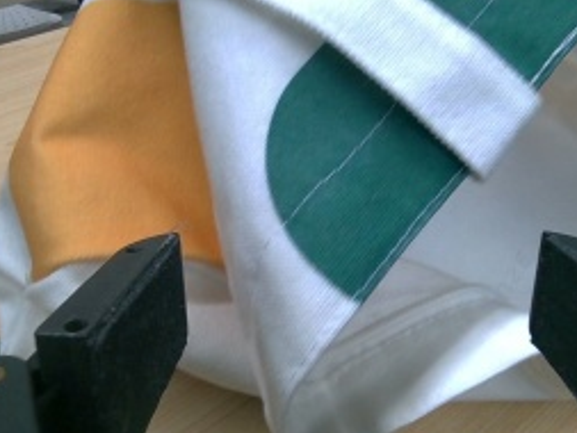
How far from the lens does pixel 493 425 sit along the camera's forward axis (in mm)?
207

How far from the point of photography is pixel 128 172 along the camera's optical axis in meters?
0.167

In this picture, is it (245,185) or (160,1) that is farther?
(160,1)

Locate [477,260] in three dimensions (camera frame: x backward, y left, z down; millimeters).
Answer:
(-263, -103, 24)

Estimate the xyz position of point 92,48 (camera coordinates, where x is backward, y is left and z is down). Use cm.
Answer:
(-16.3, 6.3, -5.4)

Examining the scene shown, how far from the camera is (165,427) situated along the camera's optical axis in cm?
21.6

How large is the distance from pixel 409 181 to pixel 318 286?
0.034 m

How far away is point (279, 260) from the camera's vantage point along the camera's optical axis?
0.123 m

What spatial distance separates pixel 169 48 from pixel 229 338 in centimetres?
10.2

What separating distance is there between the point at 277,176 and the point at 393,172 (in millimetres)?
29

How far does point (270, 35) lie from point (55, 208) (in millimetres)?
85

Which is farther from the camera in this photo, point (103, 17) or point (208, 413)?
point (208, 413)

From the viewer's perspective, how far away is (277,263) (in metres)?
0.123

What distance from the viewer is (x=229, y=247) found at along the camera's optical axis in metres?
0.131

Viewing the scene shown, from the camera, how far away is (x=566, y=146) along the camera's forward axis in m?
0.297

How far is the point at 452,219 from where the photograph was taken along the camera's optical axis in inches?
10.73

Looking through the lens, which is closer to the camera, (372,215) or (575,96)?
(372,215)
